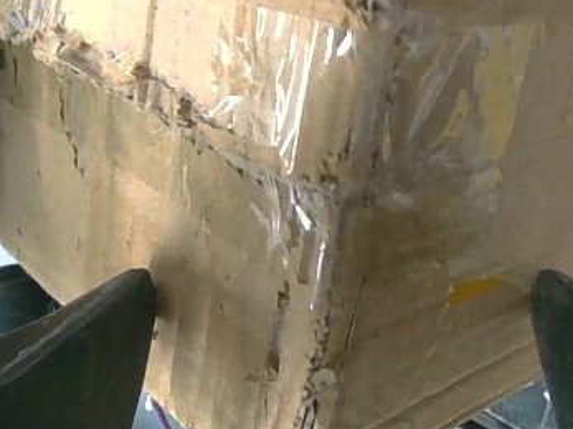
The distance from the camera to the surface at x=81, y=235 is 17.1 centimetres.
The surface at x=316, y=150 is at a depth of 9.6 centimetres.
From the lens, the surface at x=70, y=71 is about 15.4 centimetres away.
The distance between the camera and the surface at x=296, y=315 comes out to 10.7 centimetres.
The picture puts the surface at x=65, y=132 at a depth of 16.6 centimetres.
